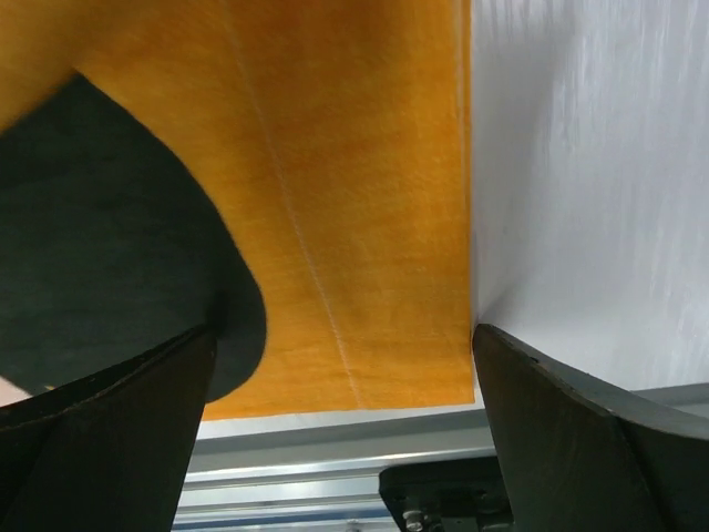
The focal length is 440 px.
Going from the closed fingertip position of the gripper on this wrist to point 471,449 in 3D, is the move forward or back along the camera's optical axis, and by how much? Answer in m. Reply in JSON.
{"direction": "forward", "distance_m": 0.051}

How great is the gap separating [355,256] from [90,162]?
0.244 feet

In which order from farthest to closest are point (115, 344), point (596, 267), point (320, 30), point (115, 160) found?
point (115, 344) > point (596, 267) > point (115, 160) > point (320, 30)

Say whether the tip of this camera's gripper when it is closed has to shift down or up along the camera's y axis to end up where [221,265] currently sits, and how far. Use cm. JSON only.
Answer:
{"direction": "up", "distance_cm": 2.1}

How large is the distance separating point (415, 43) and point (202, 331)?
3.94 inches

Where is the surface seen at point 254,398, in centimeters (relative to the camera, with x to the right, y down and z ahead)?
(-4.0, 5.2, 17.4)

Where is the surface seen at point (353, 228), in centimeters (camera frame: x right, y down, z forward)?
(0.0, -1.1, 12.1)

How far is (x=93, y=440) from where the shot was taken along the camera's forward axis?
7.8cm

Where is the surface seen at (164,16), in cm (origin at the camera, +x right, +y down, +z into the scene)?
(-4.0, -5.3, 8.9)

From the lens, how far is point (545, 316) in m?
0.146

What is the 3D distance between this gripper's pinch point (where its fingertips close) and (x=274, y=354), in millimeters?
28

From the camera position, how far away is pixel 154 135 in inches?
4.18

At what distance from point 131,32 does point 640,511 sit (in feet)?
0.424

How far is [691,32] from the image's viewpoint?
0.088m

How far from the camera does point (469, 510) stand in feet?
0.755

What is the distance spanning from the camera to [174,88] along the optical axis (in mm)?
99

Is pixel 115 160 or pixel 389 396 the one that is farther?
pixel 389 396

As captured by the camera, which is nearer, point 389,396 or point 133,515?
point 133,515

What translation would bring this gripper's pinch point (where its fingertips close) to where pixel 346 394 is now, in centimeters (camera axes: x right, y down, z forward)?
(0.0, 2.8, 2.1)

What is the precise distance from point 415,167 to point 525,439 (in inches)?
2.86

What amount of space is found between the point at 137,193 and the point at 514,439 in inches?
4.74

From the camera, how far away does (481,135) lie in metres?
0.105

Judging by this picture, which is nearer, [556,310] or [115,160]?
[115,160]

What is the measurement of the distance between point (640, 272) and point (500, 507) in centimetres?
15.7

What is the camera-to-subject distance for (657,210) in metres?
0.116

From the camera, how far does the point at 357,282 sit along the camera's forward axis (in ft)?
0.436

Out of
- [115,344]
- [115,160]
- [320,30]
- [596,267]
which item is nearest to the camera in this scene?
[320,30]
